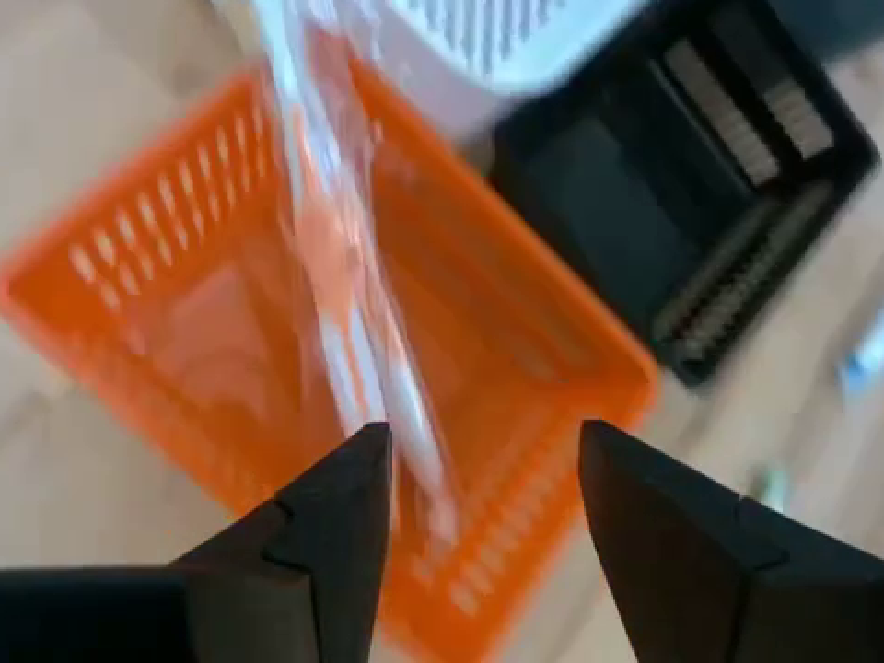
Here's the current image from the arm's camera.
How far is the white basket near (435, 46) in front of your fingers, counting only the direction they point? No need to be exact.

around 64 millimetres

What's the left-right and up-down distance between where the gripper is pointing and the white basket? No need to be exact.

8 millimetres left and 72 millimetres up

